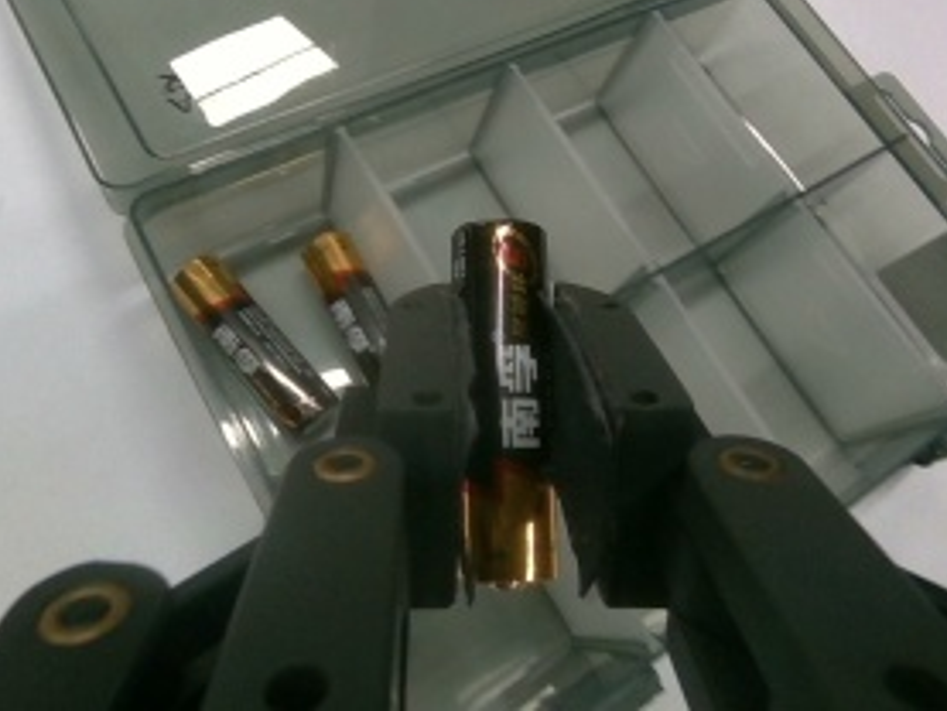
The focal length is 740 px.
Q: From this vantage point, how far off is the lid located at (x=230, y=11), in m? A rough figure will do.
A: The depth of the lid located at (x=230, y=11) is 0.22 m.
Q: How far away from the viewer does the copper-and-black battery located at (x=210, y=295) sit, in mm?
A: The camera is separated from the copper-and-black battery located at (x=210, y=295) by 172 mm.
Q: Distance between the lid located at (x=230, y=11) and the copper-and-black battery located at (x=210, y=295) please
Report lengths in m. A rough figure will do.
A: The 3D distance between the lid located at (x=230, y=11) and the copper-and-black battery located at (x=210, y=295) comes to 0.10 m.
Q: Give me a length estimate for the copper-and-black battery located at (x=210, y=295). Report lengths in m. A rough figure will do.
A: The span of the copper-and-black battery located at (x=210, y=295) along its longest direction is 0.05 m.
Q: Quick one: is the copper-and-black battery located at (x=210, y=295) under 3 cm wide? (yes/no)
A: yes
